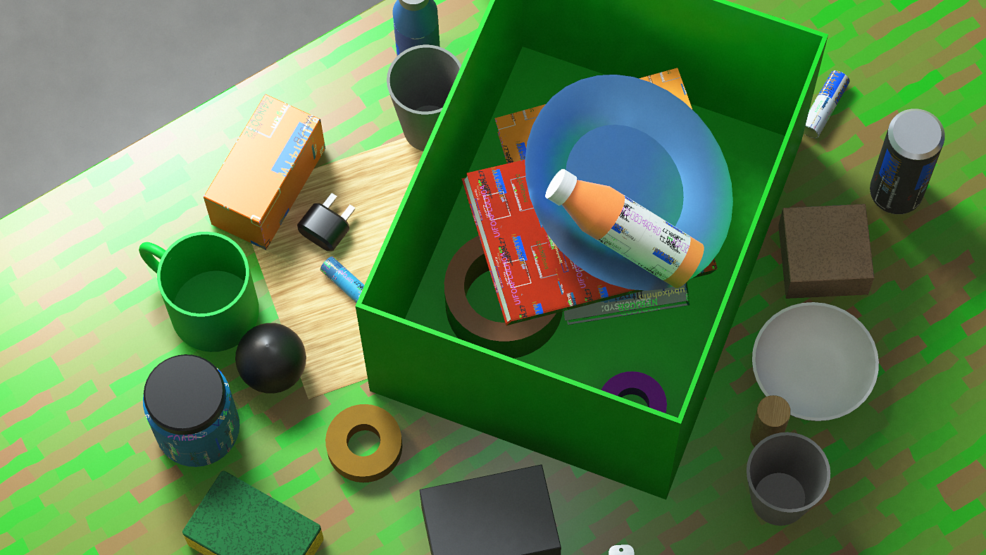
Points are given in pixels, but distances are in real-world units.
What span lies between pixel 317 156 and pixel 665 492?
484 millimetres

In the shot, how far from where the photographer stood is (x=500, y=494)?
85.86 inches

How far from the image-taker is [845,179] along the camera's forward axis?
236.8cm

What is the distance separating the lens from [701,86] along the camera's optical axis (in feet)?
7.733

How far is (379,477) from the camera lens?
225.2 centimetres

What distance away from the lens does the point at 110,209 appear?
93.07 inches

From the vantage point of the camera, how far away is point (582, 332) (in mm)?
2306

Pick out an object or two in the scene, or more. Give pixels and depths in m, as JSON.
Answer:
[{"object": "can", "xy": [906, 160], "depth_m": 2.239}, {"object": "ball", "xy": [270, 358], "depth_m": 2.233}]

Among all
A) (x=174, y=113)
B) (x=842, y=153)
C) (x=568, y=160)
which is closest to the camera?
(x=568, y=160)

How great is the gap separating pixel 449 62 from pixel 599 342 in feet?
1.005

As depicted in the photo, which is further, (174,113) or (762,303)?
(174,113)

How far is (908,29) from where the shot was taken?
2431 millimetres

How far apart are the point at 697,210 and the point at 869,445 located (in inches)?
11.03

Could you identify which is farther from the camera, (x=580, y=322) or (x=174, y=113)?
(x=174, y=113)

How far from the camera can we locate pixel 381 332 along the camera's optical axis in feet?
6.960

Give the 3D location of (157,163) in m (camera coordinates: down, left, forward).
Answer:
(-0.113, 0.333, 2.382)

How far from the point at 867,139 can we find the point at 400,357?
548mm

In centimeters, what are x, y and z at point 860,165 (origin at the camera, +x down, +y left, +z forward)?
(-11.1, -36.4, 237.4)
